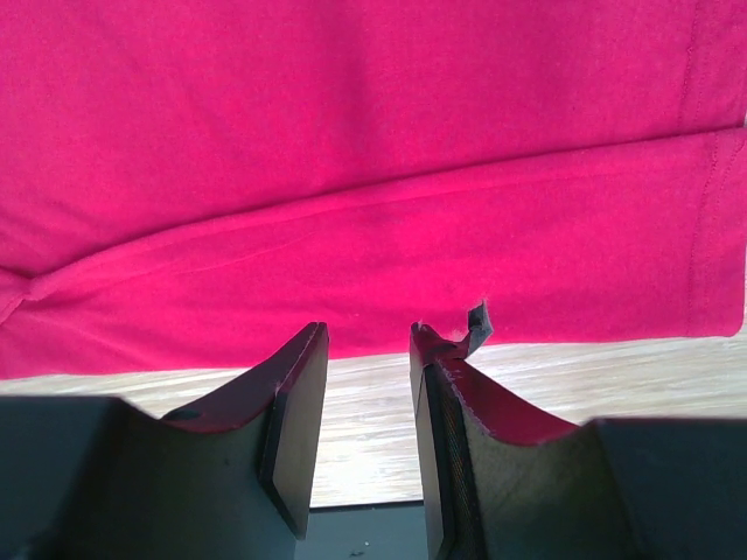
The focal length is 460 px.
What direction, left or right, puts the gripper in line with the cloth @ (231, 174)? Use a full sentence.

Compared with the jaws, the cloth @ (231, 174) is off to the left.

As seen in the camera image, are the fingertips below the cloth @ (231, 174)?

Yes.

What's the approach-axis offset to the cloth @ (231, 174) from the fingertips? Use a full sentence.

The forward distance from the fingertips along the gripper's pointing direction to the cloth @ (231, 174) is 12.0 centimeters.

